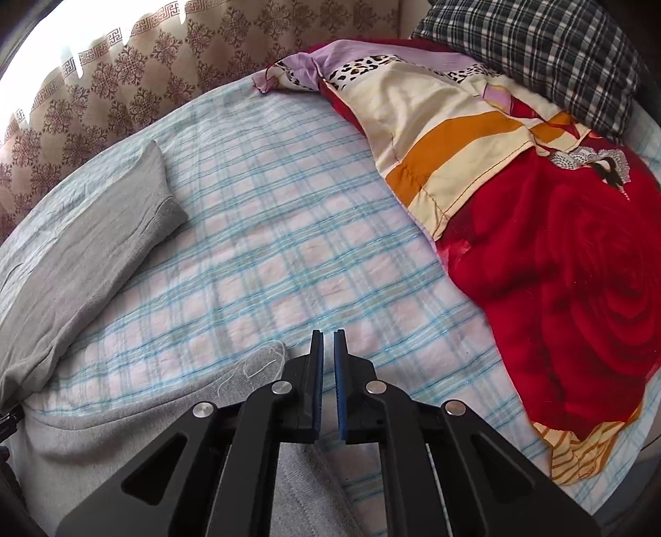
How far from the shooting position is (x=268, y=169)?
0.760 ft

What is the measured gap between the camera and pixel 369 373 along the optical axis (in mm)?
88

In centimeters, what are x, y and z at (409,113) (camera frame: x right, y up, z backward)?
(6.7, 13.0, -17.1)

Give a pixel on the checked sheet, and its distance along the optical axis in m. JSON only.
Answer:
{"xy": [289, 231], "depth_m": 0.188}

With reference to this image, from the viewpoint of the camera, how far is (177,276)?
0.180 m

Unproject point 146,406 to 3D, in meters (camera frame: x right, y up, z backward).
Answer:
(-0.124, -0.091, -0.123)

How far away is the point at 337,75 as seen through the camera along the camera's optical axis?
0.206 m

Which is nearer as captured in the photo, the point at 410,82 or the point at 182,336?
the point at 182,336

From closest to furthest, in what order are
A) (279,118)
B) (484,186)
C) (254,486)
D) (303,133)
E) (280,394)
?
(254,486), (280,394), (484,186), (303,133), (279,118)

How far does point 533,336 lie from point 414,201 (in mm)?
117

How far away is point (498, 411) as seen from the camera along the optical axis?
10.0 cm

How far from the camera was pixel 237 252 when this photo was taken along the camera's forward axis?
18.5 centimetres

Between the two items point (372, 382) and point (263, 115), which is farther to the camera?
point (263, 115)

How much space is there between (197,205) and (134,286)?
0.321ft

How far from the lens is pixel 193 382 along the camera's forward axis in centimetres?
13.8

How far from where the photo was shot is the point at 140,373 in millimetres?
142

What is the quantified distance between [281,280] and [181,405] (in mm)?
108

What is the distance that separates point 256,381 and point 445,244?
0.453 ft
